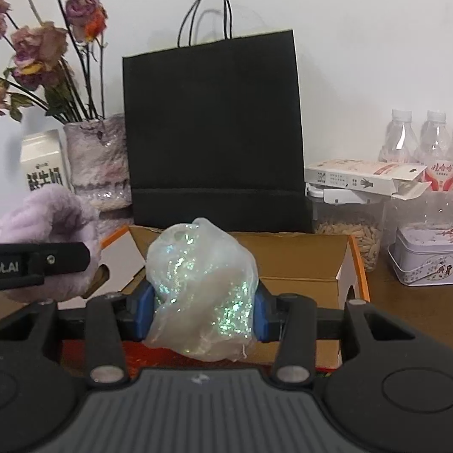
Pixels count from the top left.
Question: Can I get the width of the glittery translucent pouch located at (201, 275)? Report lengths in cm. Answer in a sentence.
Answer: My estimate is 3.9 cm.

